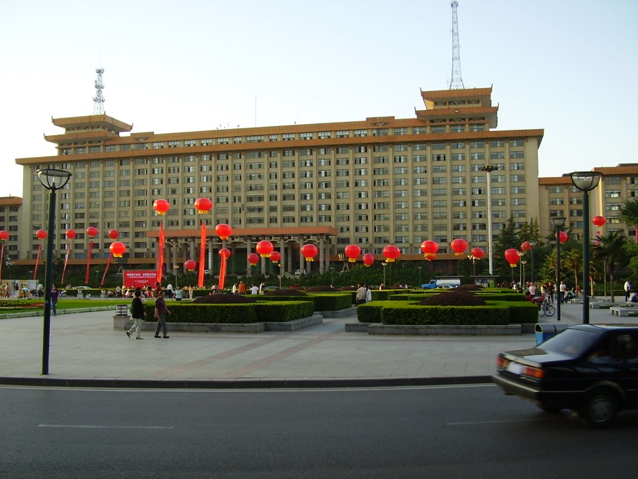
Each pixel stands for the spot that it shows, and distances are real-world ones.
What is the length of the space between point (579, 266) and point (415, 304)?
93.5 feet

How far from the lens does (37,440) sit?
6816mm

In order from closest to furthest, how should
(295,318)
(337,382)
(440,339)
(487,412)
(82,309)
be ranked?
1. (487,412)
2. (337,382)
3. (440,339)
4. (295,318)
5. (82,309)

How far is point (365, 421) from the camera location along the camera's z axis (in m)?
7.71

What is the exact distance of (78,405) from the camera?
898 cm

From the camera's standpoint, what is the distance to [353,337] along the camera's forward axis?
18.3 metres

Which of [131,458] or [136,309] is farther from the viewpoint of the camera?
[136,309]

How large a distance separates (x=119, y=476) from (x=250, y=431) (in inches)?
77.9

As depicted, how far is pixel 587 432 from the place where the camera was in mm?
7070

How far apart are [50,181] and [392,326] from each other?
36.5 ft

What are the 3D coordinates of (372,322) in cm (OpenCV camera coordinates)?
(192, 296, 2039)

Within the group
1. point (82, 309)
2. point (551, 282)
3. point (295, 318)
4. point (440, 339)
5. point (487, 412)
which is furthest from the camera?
point (551, 282)

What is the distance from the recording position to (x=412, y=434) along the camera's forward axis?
6992 mm

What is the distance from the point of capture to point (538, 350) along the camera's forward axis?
819cm

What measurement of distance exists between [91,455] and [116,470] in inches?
26.3

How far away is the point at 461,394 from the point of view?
9.56 meters

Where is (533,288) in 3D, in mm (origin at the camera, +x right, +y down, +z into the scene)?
(13026, 2977, 34875)

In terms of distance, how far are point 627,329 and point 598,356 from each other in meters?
0.66

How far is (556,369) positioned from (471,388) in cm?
297

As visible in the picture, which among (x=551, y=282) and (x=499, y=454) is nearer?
(x=499, y=454)

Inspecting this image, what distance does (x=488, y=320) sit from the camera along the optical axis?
18656 mm

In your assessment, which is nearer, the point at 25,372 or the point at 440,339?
the point at 25,372

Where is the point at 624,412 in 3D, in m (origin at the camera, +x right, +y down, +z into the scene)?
(4.35, 2.46, 8.16)
